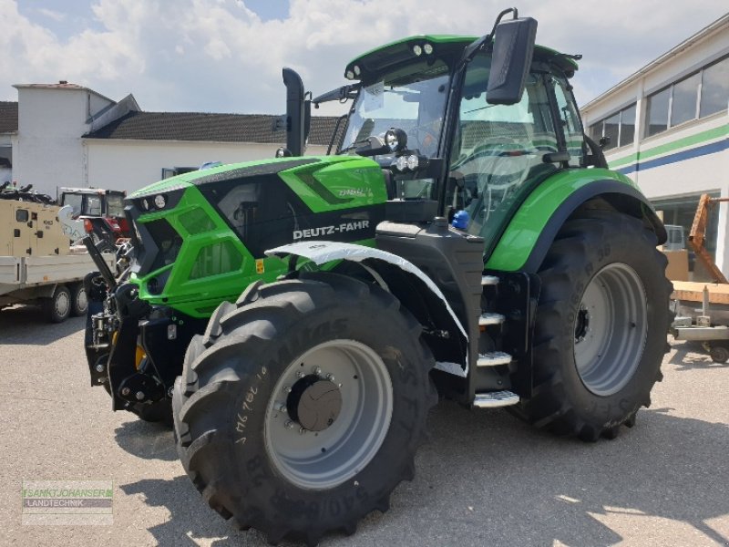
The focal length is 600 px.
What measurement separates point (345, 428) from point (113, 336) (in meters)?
1.44

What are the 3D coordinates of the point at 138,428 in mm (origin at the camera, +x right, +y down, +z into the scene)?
(-1612, 1106, 4301)

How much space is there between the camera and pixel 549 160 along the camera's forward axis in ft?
13.9

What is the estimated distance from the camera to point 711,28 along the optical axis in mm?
12977

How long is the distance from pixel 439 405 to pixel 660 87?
14851mm

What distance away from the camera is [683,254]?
9422 millimetres

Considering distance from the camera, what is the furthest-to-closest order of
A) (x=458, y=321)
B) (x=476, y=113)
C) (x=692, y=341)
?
1. (x=692, y=341)
2. (x=476, y=113)
3. (x=458, y=321)

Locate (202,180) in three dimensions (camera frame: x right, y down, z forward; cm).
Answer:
(-88, -50, 329)

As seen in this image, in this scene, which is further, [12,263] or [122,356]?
[12,263]

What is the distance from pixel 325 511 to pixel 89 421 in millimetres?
2536

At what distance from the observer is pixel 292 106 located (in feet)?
14.4

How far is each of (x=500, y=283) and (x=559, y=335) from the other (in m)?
0.47

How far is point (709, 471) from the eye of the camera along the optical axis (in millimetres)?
3604

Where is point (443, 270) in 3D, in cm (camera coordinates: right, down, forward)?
(42, -2, 324)

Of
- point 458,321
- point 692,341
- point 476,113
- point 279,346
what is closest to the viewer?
point 279,346

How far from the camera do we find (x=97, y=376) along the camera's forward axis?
3.55 m

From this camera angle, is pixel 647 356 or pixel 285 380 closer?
pixel 285 380

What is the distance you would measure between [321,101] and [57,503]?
134 inches

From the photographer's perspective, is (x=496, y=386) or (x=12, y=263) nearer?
(x=496, y=386)

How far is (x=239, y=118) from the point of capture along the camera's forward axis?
2961 centimetres

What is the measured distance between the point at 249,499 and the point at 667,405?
3797 mm

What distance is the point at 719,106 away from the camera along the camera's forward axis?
13367mm

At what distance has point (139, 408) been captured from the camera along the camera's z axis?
408 cm
